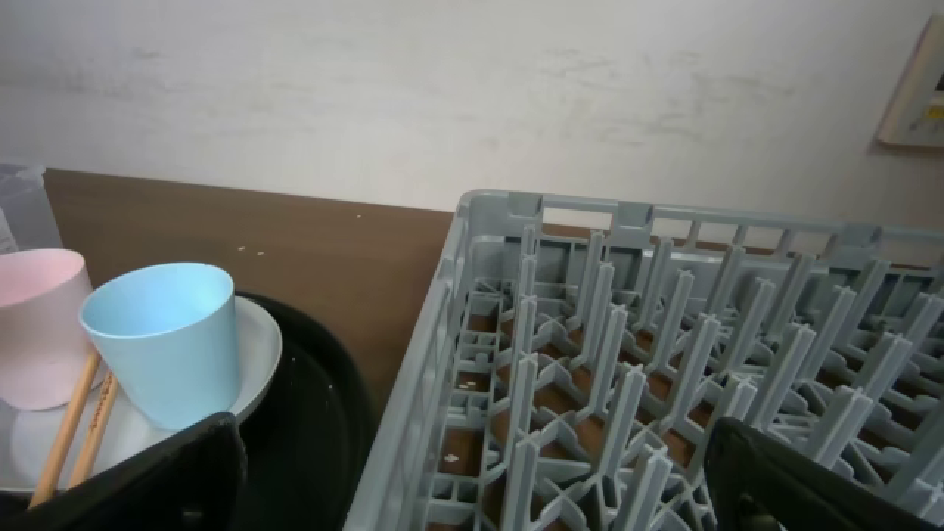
> Question for the scene: gripper goes 0.3 m ahead in its facing direction — is the blue cup seen at <158, 316> still beyond it? Return a boolean.
False
> distance left right from fingers to the pink cup seen at <40, 332>? Tell me briefly.
0.250 m to the left, roughly.
> Tell me how much farther the gripper must advance to line up with the pink cup seen at <40, 332>. Tell me briefly.
0.161 m ahead.
> Is the gripper currently to the right of the blue cup seen at <158, 316>, so that it must move left? Return a boolean.
True
